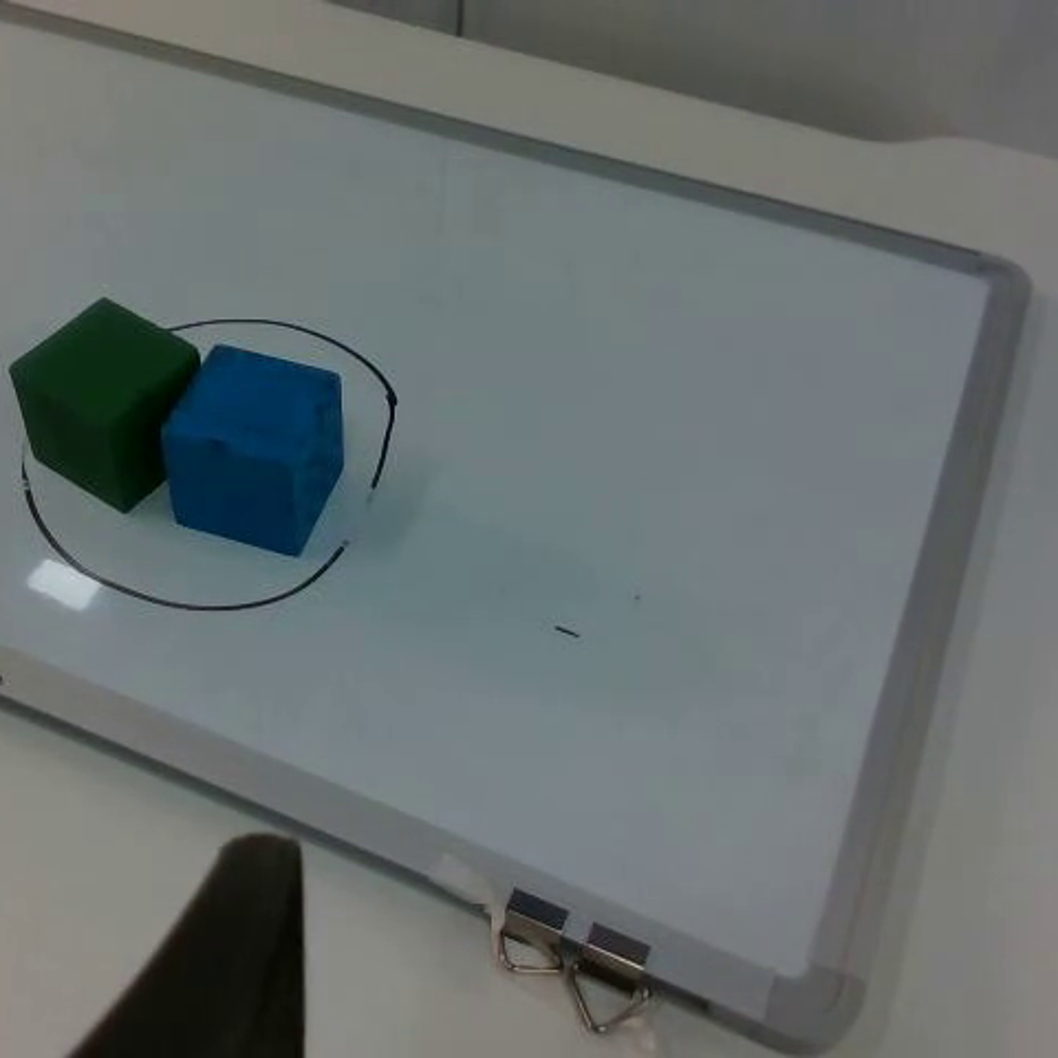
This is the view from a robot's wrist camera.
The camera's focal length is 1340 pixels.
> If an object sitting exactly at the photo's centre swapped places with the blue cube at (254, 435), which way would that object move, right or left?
Left
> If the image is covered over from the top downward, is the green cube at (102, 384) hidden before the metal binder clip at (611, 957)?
Yes
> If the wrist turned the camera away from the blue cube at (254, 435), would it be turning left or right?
Right
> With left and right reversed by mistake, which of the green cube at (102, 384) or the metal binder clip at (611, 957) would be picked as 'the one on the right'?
The green cube
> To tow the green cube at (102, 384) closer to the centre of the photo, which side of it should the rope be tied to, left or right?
Right
